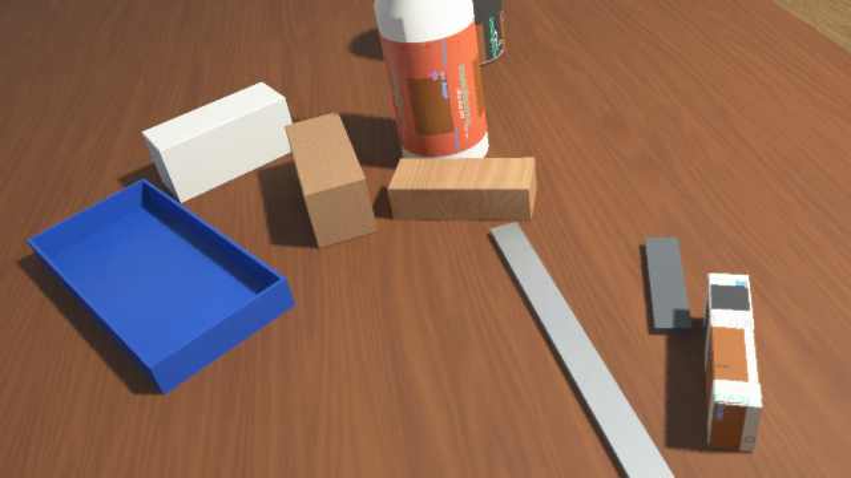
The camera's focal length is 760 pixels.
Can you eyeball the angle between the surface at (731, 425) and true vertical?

~0 degrees

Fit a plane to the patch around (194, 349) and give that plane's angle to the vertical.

~1 degree

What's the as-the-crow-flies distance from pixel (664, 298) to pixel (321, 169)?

~24 centimeters

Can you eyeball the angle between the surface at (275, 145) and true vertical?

~0 degrees

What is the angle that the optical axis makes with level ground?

~37 degrees

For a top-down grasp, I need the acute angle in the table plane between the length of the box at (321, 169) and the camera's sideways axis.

~74 degrees

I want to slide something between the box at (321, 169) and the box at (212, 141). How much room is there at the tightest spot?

~4 centimeters

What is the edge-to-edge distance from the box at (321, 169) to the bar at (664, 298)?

~18 centimeters

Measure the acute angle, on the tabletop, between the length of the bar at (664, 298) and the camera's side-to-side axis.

~81 degrees

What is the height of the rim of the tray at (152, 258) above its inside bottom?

~2 centimeters

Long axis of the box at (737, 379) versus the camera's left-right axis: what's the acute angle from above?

~76 degrees

